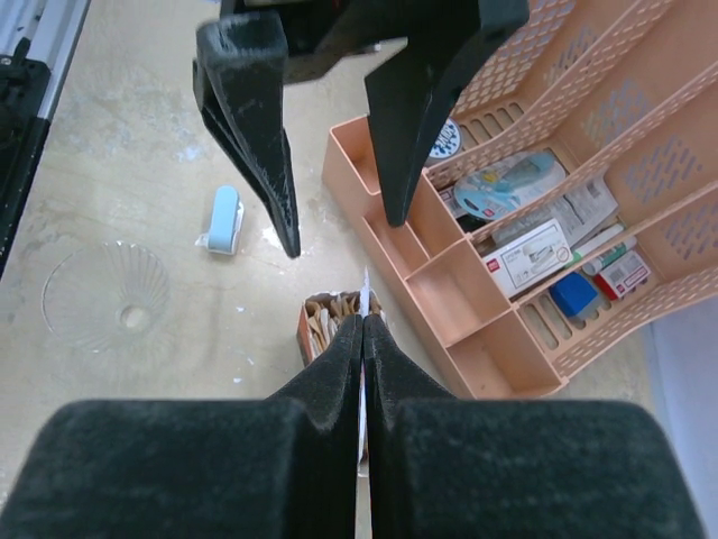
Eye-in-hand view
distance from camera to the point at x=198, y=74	154mm
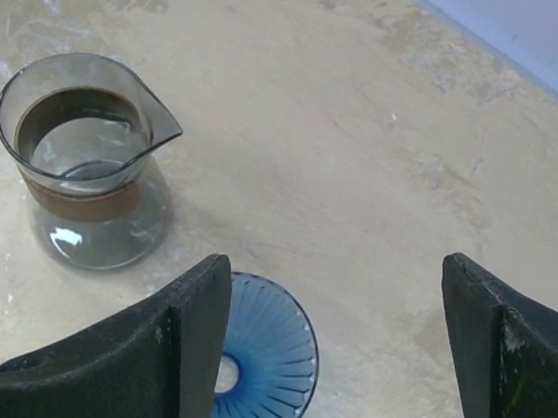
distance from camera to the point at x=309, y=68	471mm
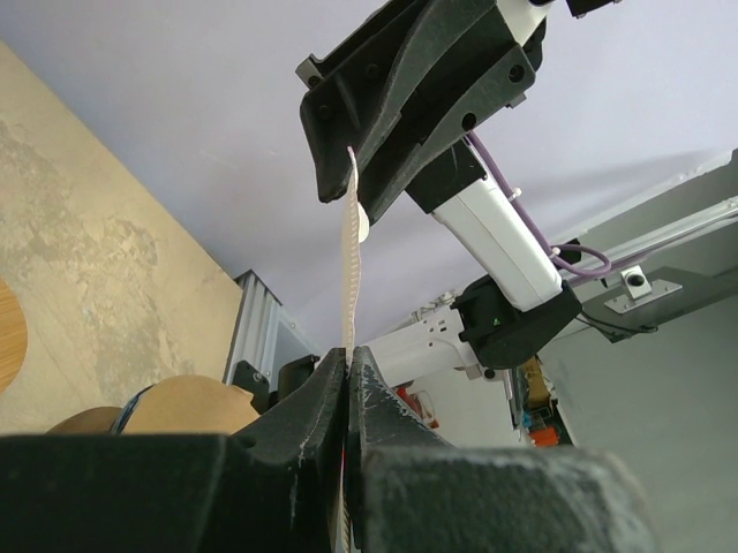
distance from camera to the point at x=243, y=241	785mm
